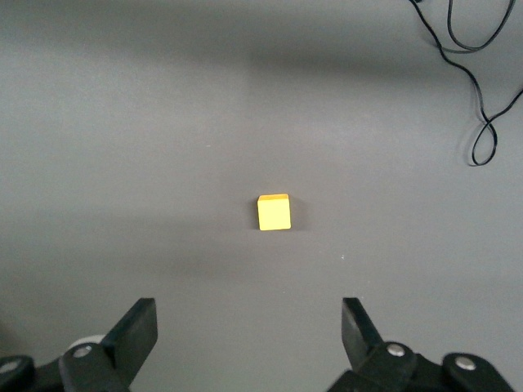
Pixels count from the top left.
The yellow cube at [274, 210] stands 56 mm high.
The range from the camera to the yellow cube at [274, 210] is 502 mm.
